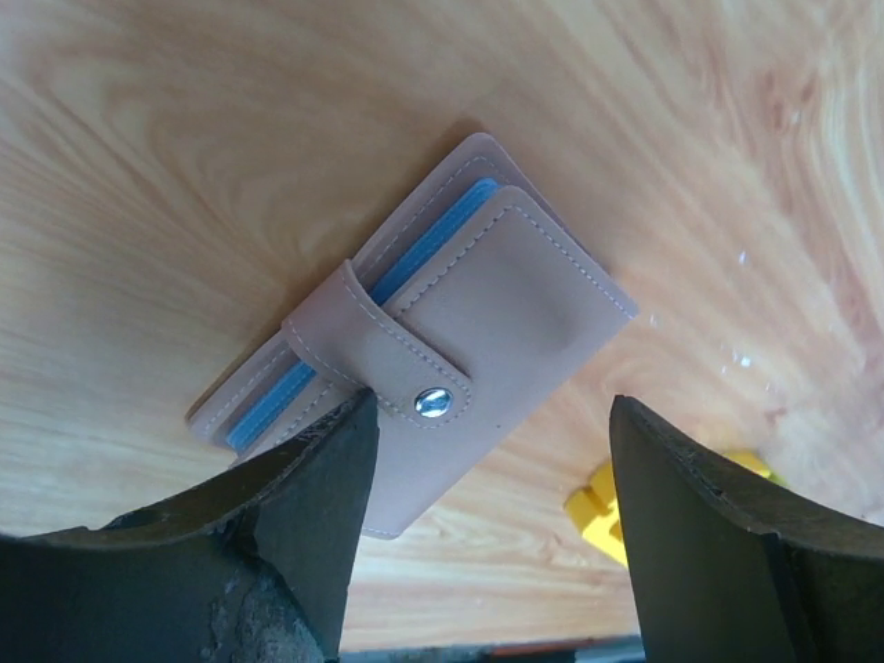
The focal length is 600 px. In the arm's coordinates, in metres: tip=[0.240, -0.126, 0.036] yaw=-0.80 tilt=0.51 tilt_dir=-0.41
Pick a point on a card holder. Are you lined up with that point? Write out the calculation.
Card holder: pixel (471, 307)
Spot straight below the gripper: (469, 375)
Offset right in the image ≈ 0.003 m
Offset up in the image ≈ 0.020 m
Image right, in the arm's axes = (cos(yaw), sin(yaw)) = (cos(-0.80), sin(-0.80)) = (0.697, -0.717)
Image up, in the arm's axes = (-sin(yaw), cos(yaw)) = (0.717, 0.697)
Move = offset right · image right + offset up · image up = 0.003 · (0.697, -0.717) + 0.020 · (0.717, 0.697) = (0.016, 0.012) m
Goal = tip + move = (0.240, -0.126) + (0.016, 0.012) = (0.256, -0.114) m
Distance to move = √(0.016² + 0.012²) = 0.02000 m
Lined up (within 0.02 m)? 0.02000 ≥ 0.02, so no
